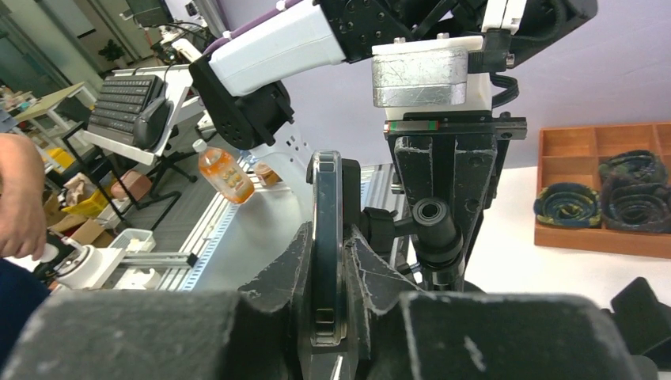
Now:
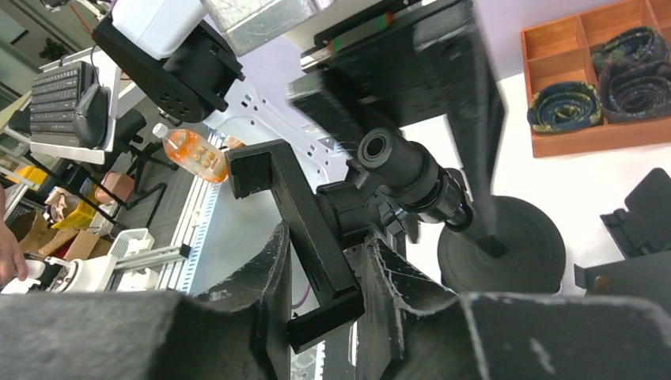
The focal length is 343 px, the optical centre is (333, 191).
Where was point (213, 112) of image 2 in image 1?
[261, 144]
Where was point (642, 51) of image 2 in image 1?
[644, 172]
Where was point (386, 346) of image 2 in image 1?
on the gripper
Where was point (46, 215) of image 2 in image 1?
[60, 197]
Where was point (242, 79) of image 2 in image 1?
[291, 122]
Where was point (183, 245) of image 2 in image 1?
[192, 254]
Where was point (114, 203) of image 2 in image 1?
[127, 200]
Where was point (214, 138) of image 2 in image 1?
[243, 162]
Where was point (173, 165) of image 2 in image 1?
[192, 177]
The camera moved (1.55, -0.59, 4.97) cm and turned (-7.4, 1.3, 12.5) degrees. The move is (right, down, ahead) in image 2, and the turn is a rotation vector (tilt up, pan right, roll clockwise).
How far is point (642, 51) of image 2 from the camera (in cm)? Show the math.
In image 1: (644, 172)
Lens distortion: small
Corrected for the turn = (644, 172) rotated by (7.4, -1.3, -12.5) degrees = (622, 61)
Disparity in x = 622 - 642 = -20 px
Pixels from centre = 622 - 333 = 289 px
Depth = (focal length * move right - pixels from centre * move ahead) / disparity = (343 * 1.55 - 289 * 4.97) / (-20) = (531.65 - 1436.33) / (-20) = -904.68 / (-20) = 45.2 cm
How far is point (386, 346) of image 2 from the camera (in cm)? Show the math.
In image 1: it moves with the camera, so can't triangulate
Estimated depth ~ 6.2 cm
